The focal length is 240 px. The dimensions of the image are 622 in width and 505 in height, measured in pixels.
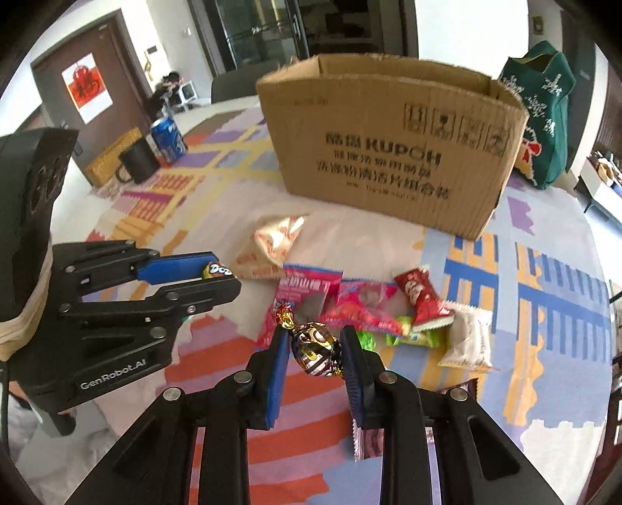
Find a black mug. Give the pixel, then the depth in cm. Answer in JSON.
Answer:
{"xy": [137, 160], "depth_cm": 39.6}

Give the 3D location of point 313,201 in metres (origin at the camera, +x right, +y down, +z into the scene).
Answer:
(-0.001, -0.078, 0.274)

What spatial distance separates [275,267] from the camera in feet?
0.663

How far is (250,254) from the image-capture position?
208mm

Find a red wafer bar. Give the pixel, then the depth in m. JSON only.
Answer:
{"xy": [422, 300], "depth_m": 0.162}

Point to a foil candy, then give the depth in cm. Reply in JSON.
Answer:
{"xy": [317, 350], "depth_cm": 10.2}

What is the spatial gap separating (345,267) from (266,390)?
0.529ft

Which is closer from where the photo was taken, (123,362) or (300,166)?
(123,362)

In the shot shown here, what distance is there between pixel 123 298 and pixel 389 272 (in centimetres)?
32.8

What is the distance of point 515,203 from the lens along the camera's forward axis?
0.226 metres

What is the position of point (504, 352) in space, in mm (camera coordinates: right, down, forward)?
(160, 72, 145)

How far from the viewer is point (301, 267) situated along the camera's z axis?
21.2 centimetres

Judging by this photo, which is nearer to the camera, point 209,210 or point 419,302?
point 419,302

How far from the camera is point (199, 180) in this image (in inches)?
14.29

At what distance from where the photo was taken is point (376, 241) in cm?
22.8

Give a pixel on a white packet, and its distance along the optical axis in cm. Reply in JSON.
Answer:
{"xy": [469, 342], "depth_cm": 13.2}

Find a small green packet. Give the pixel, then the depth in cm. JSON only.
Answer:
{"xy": [415, 336], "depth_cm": 16.0}

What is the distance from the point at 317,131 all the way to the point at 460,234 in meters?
0.171

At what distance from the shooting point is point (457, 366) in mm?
129

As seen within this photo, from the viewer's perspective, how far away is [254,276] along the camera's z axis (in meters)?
0.213

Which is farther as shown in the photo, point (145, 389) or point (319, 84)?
point (145, 389)

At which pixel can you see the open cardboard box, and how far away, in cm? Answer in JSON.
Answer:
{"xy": [389, 148], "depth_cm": 17.2}

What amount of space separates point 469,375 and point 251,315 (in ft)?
0.630
